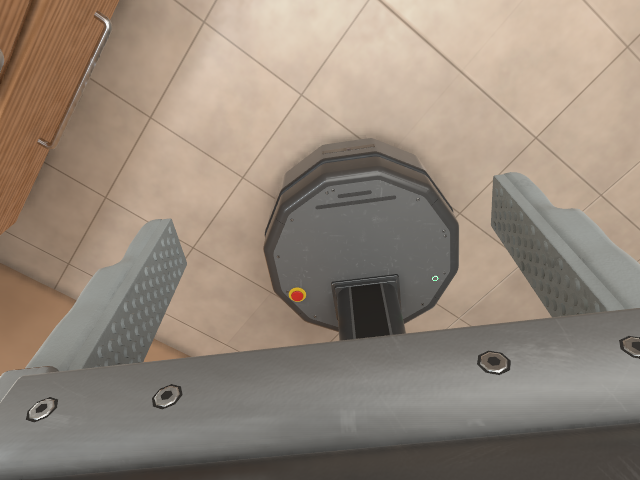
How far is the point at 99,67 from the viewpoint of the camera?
47.51 inches

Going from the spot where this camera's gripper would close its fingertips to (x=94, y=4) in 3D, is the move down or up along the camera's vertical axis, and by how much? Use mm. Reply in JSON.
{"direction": "up", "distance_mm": 465}

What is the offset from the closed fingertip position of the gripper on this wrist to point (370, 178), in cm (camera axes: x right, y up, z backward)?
(11.5, 13.9, -92.5)

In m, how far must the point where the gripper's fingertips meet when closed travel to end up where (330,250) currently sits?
1.025

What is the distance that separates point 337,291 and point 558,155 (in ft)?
2.474

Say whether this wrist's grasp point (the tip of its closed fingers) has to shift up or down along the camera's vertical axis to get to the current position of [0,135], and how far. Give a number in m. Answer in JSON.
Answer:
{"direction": "up", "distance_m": 0.193}

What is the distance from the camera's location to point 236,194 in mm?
1393

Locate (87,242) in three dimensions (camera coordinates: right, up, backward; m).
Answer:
(-0.745, -0.008, -1.477)

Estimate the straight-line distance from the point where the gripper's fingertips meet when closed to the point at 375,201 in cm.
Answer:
96.5

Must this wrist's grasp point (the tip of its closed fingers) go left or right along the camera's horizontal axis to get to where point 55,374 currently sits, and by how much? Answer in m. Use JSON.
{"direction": "left", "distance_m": 0.050}

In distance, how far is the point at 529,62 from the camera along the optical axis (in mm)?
1203

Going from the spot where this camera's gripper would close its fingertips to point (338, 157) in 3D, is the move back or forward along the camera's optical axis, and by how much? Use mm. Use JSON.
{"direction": "forward", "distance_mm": 1001}

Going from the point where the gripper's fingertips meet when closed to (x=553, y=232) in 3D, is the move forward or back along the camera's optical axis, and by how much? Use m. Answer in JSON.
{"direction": "back", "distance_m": 0.044}

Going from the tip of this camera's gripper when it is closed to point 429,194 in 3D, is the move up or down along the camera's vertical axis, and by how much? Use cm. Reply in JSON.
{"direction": "up", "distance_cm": 10.3}

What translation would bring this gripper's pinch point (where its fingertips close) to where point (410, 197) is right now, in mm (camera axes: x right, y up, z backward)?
(214, 96, -949)

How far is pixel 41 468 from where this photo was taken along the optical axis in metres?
0.065

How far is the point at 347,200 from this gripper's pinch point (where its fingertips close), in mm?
959

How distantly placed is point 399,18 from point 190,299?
1.091 meters

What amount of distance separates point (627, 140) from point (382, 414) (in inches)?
60.94

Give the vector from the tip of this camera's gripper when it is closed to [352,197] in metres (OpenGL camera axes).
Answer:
(0.074, 0.096, -0.949)
